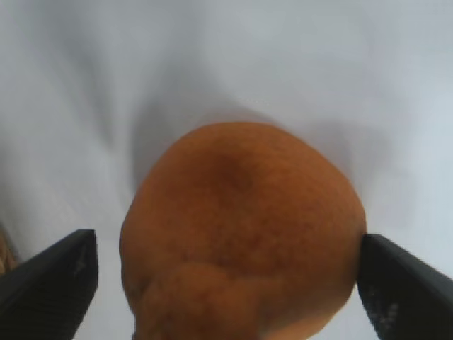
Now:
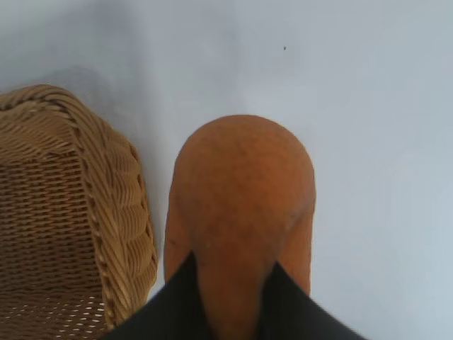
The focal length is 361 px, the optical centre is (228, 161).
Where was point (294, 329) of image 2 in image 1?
on the gripper
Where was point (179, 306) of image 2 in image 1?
on the gripper
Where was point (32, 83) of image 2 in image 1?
out of view
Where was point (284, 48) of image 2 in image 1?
out of view
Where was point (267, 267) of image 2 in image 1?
on the gripper
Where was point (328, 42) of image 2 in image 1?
out of view
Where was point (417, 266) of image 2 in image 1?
out of view
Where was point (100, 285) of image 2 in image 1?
out of view
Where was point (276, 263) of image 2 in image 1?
on the gripper
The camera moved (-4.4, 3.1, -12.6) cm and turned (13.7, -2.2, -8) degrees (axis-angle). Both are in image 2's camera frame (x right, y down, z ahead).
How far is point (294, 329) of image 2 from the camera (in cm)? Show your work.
Match in image 1: it moves with the camera, so can't triangulate
Depth ≈ 6.7 cm
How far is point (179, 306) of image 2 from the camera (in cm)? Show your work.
Match in image 1: it moves with the camera, so can't triangulate
Depth ≈ 7.5 cm
